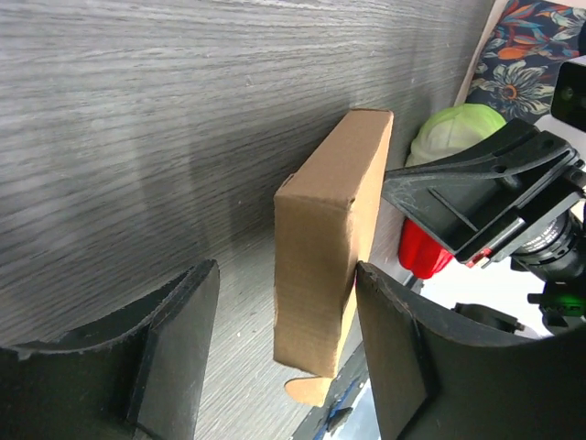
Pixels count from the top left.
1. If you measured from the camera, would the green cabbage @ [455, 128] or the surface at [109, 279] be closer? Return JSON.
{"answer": "surface at [109, 279]"}
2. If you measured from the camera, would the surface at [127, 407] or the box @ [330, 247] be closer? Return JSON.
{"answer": "surface at [127, 407]"}
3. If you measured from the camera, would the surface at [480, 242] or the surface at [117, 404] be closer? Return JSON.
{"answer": "surface at [117, 404]"}
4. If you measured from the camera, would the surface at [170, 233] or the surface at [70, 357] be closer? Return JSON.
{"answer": "surface at [70, 357]"}
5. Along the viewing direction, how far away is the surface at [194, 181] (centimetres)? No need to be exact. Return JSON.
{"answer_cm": 14}
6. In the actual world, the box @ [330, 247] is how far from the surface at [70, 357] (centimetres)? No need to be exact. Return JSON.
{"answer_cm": 9}
